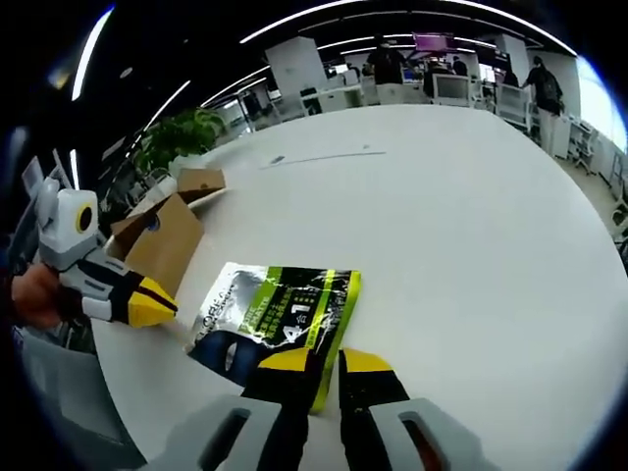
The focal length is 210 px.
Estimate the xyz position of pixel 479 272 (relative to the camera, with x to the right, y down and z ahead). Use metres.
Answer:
(0.133, 0.017, 0.141)

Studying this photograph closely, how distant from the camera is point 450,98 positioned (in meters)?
1.517

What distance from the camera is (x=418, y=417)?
0.146 ft

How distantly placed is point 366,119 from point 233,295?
640 mm

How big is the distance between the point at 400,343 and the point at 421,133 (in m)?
0.447

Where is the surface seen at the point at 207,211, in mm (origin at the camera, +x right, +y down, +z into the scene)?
(-243, -86, 381)

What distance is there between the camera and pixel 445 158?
10.97 inches

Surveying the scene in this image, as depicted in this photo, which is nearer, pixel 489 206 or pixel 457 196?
pixel 489 206

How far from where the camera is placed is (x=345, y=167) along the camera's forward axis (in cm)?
33.0

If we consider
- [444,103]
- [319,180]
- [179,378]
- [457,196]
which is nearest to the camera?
[179,378]

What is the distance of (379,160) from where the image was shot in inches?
12.56

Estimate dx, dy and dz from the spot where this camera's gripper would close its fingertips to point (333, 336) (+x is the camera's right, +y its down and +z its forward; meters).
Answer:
(-0.004, 0.005, 0.014)

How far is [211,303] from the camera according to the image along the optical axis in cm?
19.9

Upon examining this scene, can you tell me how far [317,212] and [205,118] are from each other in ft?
2.175

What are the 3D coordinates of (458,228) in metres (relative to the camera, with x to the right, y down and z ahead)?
(0.138, -0.025, 0.179)

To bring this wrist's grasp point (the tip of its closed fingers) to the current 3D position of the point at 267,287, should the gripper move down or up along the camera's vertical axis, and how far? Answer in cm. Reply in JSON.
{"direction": "up", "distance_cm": 2.1}

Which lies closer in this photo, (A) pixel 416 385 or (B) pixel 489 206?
(A) pixel 416 385

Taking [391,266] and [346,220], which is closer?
[391,266]

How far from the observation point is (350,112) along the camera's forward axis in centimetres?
71.3

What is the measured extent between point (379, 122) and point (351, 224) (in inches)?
18.31

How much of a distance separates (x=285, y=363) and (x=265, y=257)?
6.23 inches

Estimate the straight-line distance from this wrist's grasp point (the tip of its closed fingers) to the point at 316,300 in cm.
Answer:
4.6

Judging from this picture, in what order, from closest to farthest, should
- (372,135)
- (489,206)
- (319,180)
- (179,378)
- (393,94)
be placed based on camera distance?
(179,378), (489,206), (319,180), (372,135), (393,94)

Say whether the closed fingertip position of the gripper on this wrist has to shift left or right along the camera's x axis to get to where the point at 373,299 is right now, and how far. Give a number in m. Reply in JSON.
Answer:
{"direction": "right", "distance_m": 0.028}

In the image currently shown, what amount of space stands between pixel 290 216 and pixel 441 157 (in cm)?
26.7

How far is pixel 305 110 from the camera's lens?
2.636m

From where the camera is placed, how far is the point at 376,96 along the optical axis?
7.094 feet
